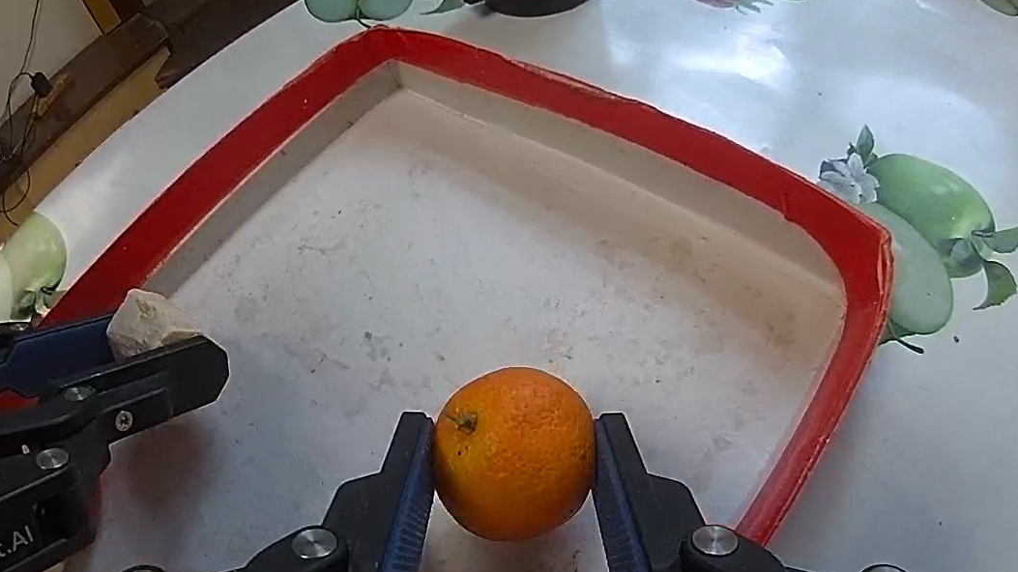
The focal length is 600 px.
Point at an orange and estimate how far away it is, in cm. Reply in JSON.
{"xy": [517, 433], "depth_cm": 10.6}
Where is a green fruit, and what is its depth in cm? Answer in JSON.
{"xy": [919, 294], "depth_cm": 14.7}
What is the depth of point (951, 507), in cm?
11.2
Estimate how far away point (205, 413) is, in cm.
16.6
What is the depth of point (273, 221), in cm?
21.0
